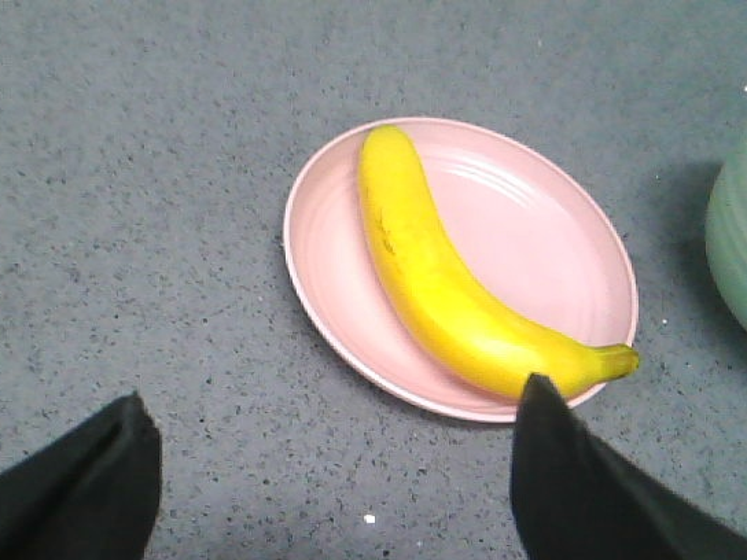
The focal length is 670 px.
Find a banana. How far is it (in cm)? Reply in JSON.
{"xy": [479, 336], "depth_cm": 30.9}
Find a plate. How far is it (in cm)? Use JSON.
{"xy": [532, 234], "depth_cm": 40.1}
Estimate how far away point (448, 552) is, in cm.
29.6
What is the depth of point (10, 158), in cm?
35.8
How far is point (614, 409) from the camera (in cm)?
35.4
